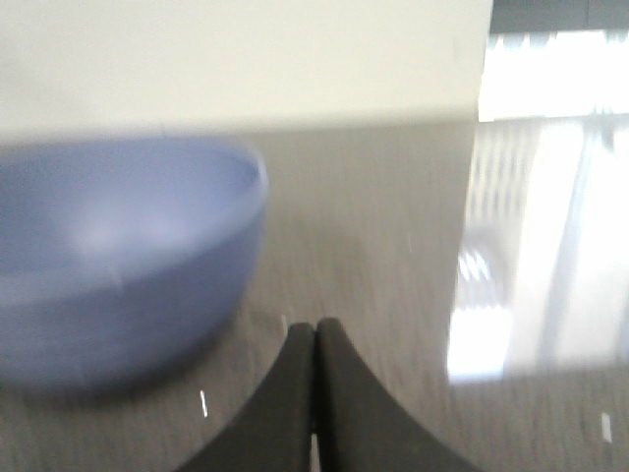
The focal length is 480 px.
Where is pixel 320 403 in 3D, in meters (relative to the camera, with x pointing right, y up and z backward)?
(0.000, -0.033, -0.091)

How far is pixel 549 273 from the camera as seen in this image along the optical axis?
27.5 centimetres

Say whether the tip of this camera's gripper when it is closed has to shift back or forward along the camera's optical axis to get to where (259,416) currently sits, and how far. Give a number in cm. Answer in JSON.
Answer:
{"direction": "back", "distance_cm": 4.2}

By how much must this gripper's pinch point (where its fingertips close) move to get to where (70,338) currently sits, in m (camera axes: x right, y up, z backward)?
(-0.072, -0.001, -0.023)

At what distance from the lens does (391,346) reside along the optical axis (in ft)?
0.73

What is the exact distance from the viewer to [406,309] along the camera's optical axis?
0.812ft

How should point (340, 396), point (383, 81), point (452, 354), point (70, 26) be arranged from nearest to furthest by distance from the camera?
1. point (340, 396)
2. point (452, 354)
3. point (70, 26)
4. point (383, 81)

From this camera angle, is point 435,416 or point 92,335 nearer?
point 92,335

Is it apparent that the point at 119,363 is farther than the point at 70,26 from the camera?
No

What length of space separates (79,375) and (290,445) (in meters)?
0.11

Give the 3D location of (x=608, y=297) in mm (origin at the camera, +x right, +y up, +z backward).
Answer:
(152, -38, -255)

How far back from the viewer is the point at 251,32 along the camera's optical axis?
1.717 ft

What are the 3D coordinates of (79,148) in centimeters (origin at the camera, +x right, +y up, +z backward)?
(-12.5, 4.0, -25.4)

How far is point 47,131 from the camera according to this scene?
535 mm

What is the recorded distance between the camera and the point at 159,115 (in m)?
0.55

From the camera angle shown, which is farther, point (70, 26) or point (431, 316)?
point (70, 26)

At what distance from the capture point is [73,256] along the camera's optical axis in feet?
0.87

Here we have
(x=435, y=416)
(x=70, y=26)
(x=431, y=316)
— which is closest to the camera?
(x=435, y=416)

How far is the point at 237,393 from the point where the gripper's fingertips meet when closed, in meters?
0.10

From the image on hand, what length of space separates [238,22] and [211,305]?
430mm

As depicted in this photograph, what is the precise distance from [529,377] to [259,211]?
0.13m

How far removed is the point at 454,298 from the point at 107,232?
19.3cm

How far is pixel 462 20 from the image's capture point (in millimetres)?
549

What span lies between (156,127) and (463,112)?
1.166 ft

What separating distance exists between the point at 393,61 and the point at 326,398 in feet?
1.74

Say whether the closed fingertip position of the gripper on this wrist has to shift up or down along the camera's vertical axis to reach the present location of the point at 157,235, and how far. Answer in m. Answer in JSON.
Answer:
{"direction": "up", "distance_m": 0.026}

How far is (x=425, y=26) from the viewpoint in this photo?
546 millimetres
